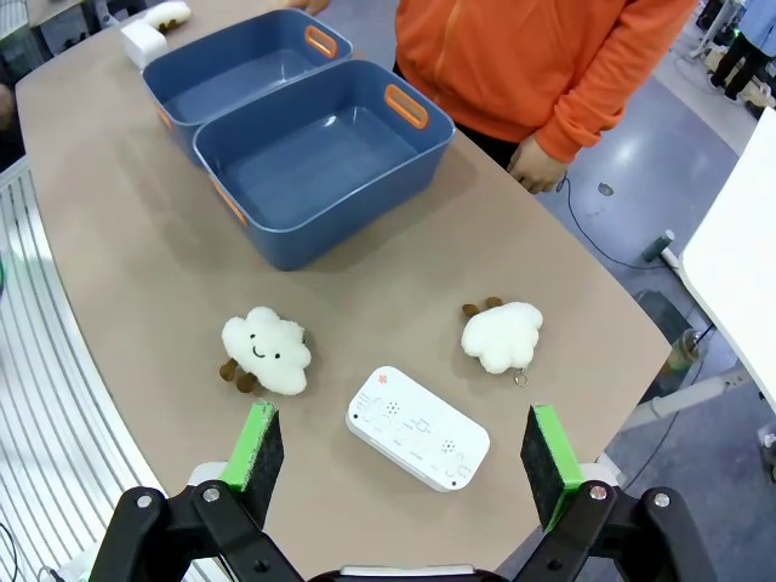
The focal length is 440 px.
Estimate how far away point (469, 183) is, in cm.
59.5
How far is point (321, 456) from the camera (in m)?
0.422
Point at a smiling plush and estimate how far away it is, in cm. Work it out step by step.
Position in the image: (264, 352)
Endpoints: (264, 386), (268, 308)
Apparent size = √((268 − 264)² + (386 − 308)²) = 78 px
Physical size ≈ 8.1 cm
Distance from the camera = focal length × physical size / apparent size = 440 × 8.1 / 78 = 45.7 cm
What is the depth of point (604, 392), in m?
0.489
